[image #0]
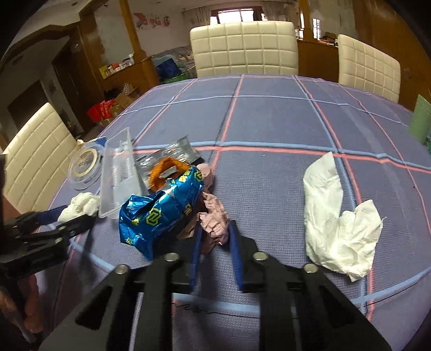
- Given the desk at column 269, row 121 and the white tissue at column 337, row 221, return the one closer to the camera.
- The white tissue
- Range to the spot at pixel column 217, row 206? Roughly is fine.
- 5 inches
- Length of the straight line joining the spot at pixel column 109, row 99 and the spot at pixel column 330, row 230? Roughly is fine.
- 106 inches
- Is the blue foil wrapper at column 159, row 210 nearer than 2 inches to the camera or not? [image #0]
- Nope
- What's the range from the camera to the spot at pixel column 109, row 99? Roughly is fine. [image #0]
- 72 inches
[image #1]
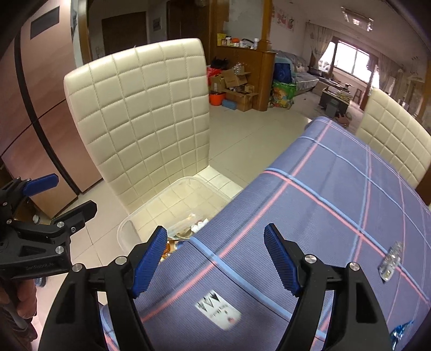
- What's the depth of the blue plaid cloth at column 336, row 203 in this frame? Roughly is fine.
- 9 inches
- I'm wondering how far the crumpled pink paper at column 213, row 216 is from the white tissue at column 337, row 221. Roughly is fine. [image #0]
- 3 inches
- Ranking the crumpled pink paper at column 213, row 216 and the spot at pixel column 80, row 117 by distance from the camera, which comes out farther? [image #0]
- The spot at pixel column 80, row 117
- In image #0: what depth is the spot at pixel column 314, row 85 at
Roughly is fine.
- 13 inches
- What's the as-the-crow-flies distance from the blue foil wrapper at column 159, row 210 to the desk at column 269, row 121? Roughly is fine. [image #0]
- 8 inches
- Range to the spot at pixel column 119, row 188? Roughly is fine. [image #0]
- 7 inches
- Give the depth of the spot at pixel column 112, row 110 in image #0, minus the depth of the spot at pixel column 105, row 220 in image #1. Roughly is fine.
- 34 inches
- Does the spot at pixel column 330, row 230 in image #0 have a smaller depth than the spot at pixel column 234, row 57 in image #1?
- Yep
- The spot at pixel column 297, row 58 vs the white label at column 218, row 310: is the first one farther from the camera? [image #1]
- Yep
